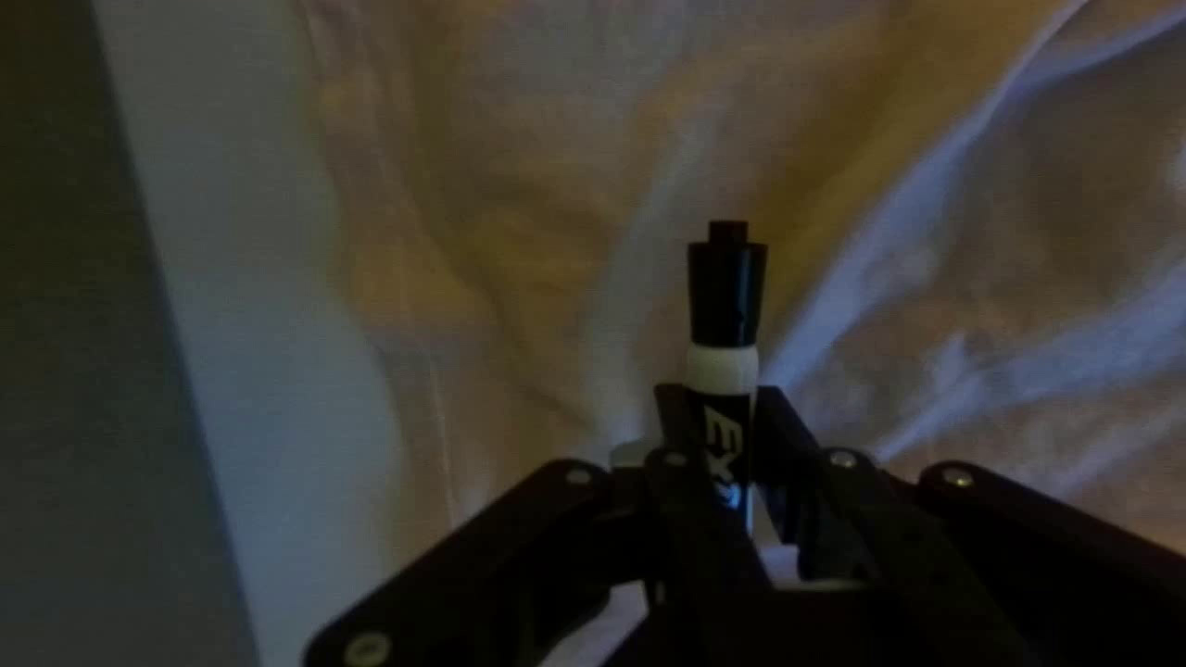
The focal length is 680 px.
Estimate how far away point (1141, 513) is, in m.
0.17
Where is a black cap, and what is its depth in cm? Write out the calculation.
Pixel: (726, 260)
Edges: (726, 220), (726, 346)
Apparent size = 346 - 220 = 126 px
Physical size ≈ 2.8 cm
Distance = focal length * physical size / apparent size = 680 * 2.8 / 126 = 15.1 cm
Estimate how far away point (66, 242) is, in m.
0.25
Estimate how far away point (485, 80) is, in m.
0.19
